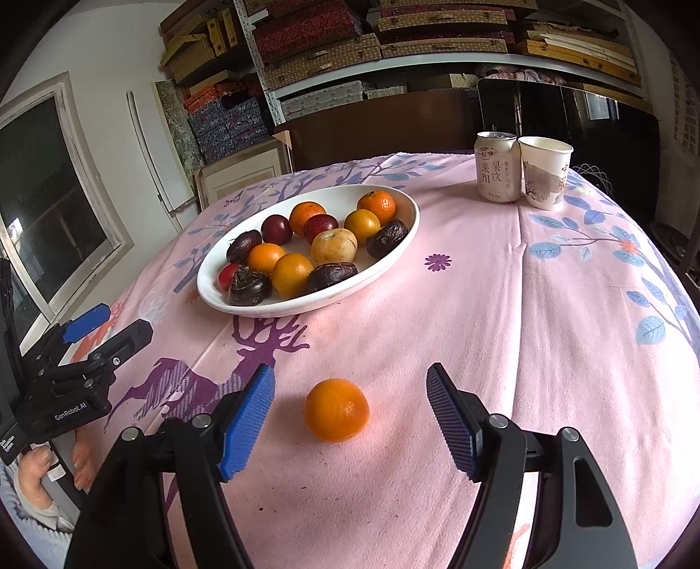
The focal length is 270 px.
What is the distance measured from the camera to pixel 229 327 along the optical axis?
0.810 feet

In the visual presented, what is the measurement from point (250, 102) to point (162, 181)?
0.646 meters

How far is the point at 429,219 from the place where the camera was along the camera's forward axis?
1.000 ft

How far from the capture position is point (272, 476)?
13.2 cm

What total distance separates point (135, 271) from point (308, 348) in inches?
54.00

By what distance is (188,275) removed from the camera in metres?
0.362

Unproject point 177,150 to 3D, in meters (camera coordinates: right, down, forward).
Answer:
(-1.018, -0.864, 1.157)

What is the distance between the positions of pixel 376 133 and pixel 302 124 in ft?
1.143

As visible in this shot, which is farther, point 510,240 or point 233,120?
point 233,120

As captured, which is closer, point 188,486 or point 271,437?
point 188,486

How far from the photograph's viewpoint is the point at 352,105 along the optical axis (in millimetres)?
940

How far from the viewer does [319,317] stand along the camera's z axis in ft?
0.738

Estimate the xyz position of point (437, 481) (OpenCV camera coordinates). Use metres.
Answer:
(0.044, 0.094, 0.111)

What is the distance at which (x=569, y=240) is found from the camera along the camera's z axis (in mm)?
206

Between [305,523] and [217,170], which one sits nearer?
[305,523]

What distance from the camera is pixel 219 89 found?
1.071 meters

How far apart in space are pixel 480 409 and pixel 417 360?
9.2 cm

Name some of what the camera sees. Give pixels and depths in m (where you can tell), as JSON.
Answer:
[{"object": "loose orange", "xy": [337, 409], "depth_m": 0.130}, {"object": "pink-clothed counter", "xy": [525, 328], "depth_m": 0.162}, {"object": "white bowl", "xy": [406, 218]}, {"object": "can", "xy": [499, 166], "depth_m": 0.268}]
